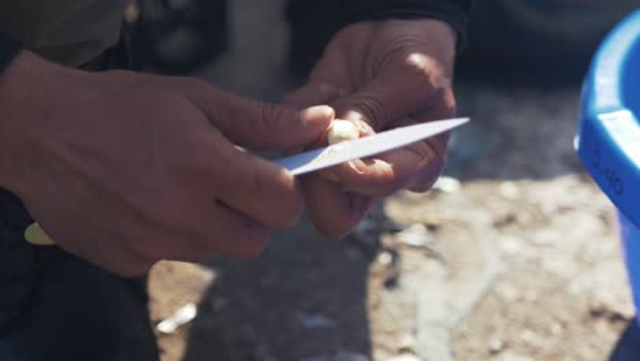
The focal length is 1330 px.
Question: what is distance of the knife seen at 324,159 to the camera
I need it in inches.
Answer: 22.2 inches

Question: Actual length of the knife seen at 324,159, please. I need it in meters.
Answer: 0.197 meters

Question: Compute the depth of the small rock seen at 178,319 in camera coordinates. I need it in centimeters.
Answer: 79.6 centimeters

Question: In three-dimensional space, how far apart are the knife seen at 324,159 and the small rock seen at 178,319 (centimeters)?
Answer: 26.4 centimeters

